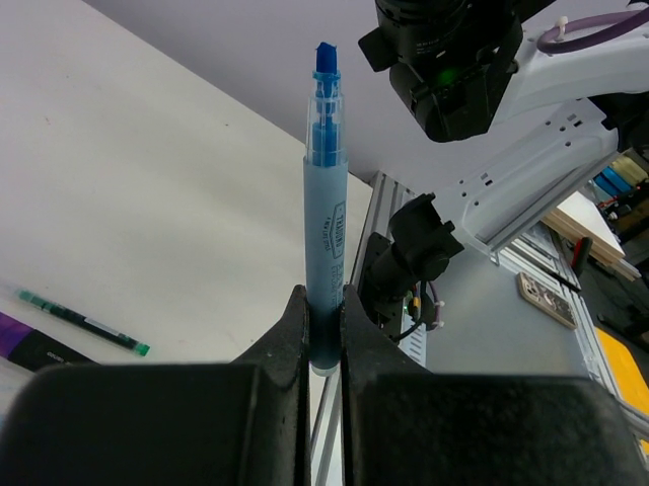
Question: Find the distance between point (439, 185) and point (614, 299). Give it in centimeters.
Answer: 346.2 cm.

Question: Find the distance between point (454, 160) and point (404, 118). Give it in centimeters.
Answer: 13.0 cm.

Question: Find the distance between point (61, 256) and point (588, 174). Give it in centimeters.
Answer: 80.5 cm.

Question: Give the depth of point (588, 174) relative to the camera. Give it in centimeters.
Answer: 70.8 cm.

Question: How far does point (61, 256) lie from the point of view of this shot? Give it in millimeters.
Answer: 369 mm.

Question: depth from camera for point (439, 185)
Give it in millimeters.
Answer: 809 mm.

